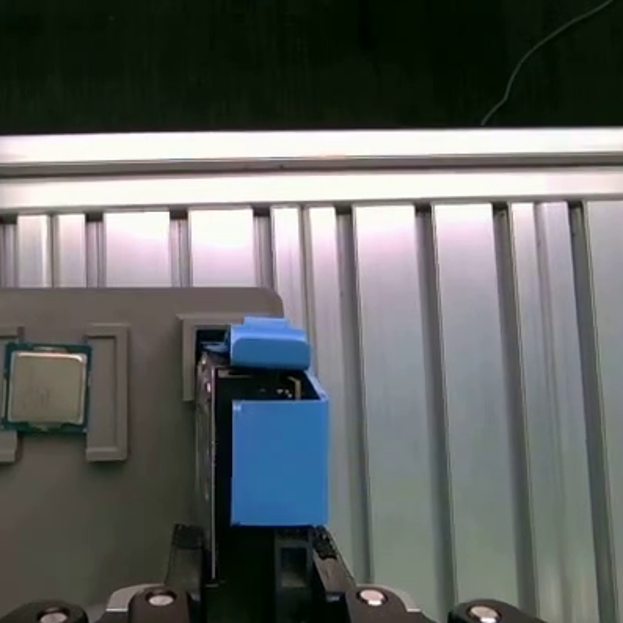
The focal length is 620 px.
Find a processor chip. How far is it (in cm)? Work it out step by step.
Location: (47, 377)
Opposite edges: (44, 430), (48, 345)
Size in the image = √((48 - 44)² + (430 - 345)²) = 85 px
Real size ≈ 3.6 cm
Distance from the camera = focal length · real size / size in the image = 620 · 3.6 / 85 = 26.3 cm
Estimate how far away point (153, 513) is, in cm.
27.3
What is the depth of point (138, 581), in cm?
27.1
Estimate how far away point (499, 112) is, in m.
1.178
